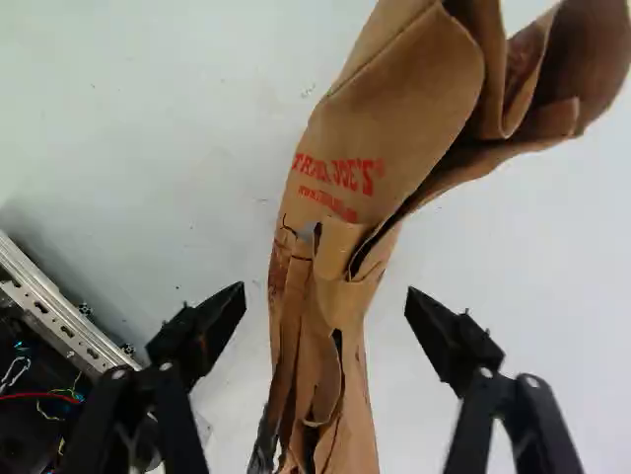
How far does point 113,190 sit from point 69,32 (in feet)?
0.779

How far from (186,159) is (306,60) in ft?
0.834

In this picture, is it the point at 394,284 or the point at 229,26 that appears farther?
the point at 394,284

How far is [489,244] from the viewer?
1.659 feet

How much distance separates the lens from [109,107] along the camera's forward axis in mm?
366

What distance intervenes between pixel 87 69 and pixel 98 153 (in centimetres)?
12.4

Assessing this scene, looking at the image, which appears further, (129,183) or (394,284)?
(394,284)

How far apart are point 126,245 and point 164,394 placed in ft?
1.448

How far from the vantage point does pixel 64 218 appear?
1.305ft

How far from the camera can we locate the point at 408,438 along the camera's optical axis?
2.244 feet

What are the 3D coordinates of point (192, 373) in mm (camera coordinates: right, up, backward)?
(-73, -70, -130)

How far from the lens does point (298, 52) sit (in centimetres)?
37.0

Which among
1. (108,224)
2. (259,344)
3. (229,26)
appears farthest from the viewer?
(259,344)

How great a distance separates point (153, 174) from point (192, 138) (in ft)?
0.304

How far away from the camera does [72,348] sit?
360 mm

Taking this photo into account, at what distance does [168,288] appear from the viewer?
17.92 inches

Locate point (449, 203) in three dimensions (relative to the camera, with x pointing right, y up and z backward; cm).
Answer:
(25.0, 8.6, -47.1)

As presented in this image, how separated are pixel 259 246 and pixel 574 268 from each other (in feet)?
2.374

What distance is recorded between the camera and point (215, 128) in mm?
391

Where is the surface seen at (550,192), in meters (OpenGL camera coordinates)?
(0.470, 0.114, -0.480)

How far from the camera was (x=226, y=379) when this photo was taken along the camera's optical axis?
528 millimetres

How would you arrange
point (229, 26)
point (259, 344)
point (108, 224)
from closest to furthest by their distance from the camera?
point (229, 26) → point (108, 224) → point (259, 344)

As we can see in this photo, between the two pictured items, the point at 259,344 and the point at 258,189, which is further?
the point at 259,344
